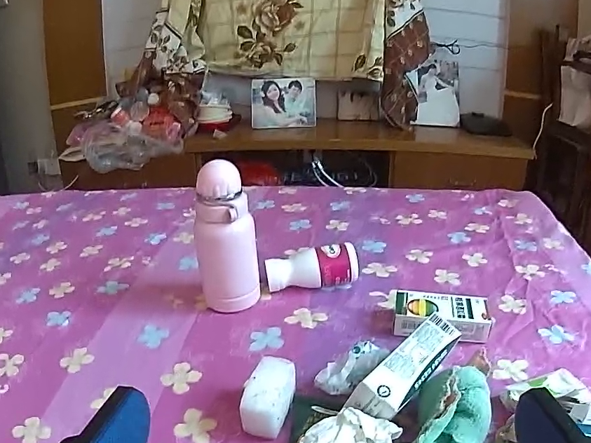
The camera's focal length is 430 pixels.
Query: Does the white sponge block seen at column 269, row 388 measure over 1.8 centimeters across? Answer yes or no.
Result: Yes
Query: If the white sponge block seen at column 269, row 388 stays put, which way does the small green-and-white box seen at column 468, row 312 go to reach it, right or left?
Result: Left
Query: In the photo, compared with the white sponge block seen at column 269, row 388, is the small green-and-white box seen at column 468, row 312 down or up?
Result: Up
